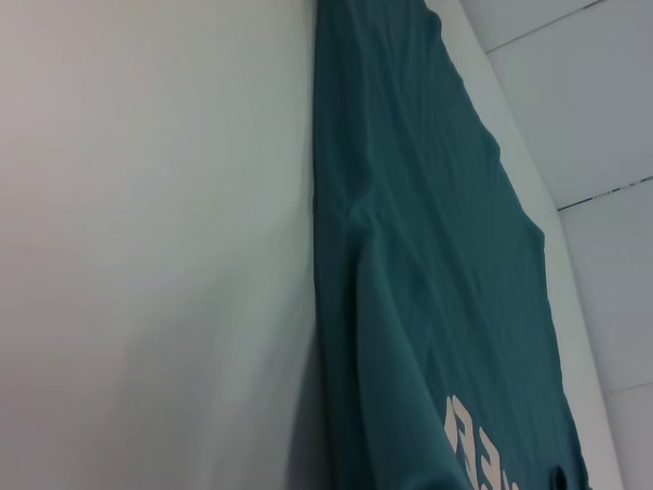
<question>Estimate how far from the lens point <601, 229> is. Answer in inches. No need to be exact.</question>
<answer>Somewhere near 47 inches.</answer>
<question>Estimate how far from the lens point <497, 467> is. Answer in inches. No need to be exact.</question>
<answer>17 inches from the camera.</answer>
<question>Using depth, how far is point <588, 347> from point <601, 229>? Answer in inches. No need to be exact.</question>
<answer>Close to 10 inches.</answer>
